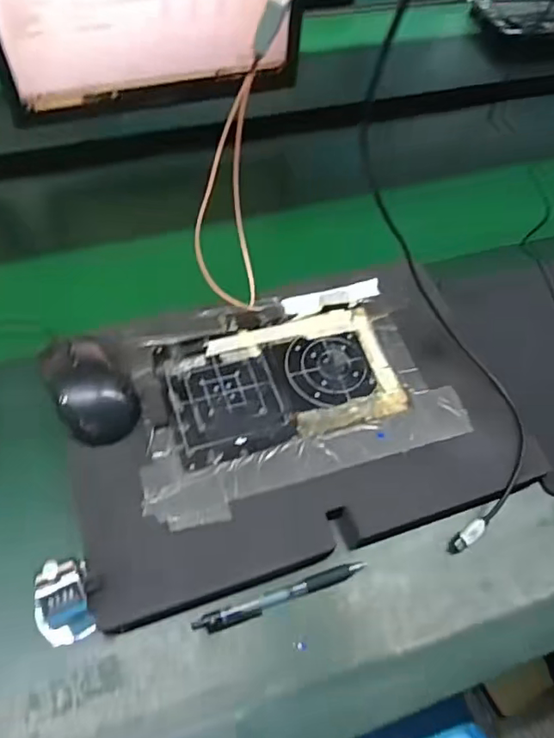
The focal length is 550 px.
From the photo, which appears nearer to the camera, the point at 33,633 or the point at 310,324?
the point at 33,633

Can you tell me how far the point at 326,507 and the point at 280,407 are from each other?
0.098 meters

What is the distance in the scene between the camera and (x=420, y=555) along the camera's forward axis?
45.2 cm

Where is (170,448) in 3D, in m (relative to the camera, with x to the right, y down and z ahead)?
(-0.089, 0.067, 0.461)

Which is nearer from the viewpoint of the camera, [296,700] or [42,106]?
[296,700]

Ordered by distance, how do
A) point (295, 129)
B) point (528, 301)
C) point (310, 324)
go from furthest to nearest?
point (295, 129)
point (528, 301)
point (310, 324)

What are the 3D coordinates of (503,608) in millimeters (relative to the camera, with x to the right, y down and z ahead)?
(181, 191, 437)

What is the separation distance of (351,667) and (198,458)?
0.197 metres

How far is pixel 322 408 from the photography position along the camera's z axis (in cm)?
49.0

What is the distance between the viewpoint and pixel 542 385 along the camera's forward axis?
0.549m

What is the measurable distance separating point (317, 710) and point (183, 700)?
95 millimetres

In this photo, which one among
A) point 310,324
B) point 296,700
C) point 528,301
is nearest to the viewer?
point 296,700

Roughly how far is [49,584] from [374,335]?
1.144 ft

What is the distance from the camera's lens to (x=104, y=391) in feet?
1.528

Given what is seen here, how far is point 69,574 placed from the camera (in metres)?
0.381

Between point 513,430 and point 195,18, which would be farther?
point 195,18

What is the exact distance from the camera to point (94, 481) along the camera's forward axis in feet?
1.437

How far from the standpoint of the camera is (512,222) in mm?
626

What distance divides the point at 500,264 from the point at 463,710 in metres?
0.489

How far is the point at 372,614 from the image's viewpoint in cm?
42.7

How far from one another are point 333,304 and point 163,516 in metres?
0.256

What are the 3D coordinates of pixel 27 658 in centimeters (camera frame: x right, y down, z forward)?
(-18.0, 20.9, 39.6)

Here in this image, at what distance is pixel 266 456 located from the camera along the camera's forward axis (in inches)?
18.24
